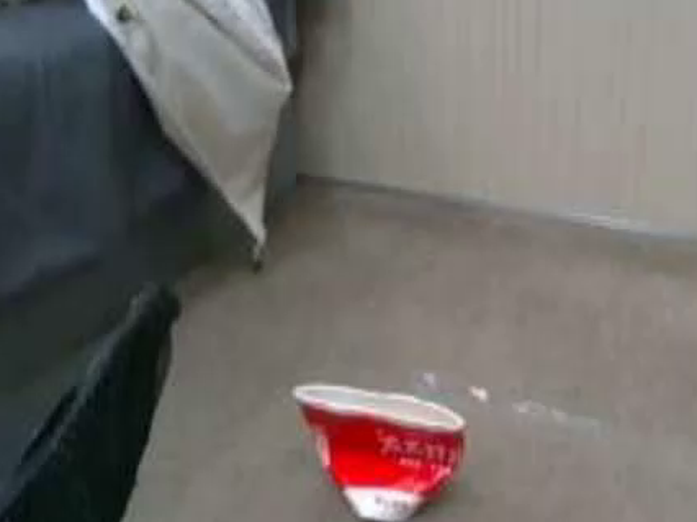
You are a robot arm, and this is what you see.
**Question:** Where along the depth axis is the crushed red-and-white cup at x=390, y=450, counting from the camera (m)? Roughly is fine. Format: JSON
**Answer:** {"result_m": 0.72}

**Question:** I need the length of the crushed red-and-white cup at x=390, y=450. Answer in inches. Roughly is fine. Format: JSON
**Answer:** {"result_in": 5}

